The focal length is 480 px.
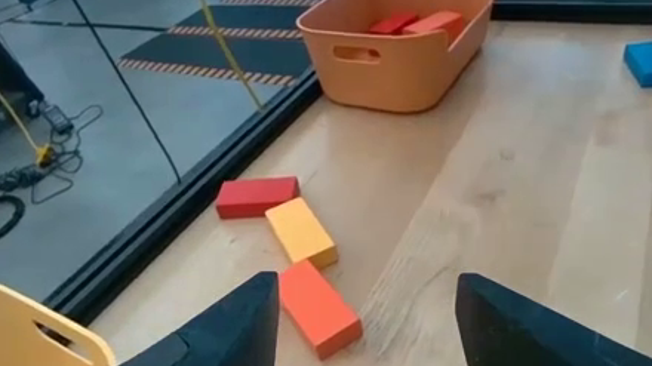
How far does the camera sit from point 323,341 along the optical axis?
0.824 ft

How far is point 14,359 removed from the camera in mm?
248

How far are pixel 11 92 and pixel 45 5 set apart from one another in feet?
7.153

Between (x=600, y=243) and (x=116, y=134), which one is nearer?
(x=600, y=243)

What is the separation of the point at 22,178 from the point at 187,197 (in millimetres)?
2146

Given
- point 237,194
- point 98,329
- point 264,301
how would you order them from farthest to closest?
point 237,194
point 98,329
point 264,301

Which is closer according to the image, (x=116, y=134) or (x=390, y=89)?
(x=390, y=89)

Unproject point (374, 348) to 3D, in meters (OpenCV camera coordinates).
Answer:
(0.026, 0.091, 0.258)

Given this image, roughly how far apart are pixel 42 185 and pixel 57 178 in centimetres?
6.6

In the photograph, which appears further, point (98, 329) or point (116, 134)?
point (116, 134)

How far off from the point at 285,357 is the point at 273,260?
79 mm

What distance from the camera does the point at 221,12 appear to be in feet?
11.382

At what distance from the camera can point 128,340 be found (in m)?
0.290

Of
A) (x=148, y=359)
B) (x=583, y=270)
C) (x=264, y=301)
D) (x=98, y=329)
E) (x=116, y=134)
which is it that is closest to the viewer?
(x=148, y=359)

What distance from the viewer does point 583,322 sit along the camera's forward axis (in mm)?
250

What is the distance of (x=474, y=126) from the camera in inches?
16.22

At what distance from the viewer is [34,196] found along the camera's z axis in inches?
79.17

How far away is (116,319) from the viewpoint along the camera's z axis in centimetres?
30.6

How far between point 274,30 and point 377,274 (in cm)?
292.0

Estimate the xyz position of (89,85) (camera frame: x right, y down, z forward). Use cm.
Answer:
(-141.3, -58.2, 289.9)

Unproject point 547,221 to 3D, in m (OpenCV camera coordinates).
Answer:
(0.145, 0.025, 0.312)

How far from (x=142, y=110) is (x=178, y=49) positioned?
754 mm

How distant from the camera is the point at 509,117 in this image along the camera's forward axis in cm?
41.6
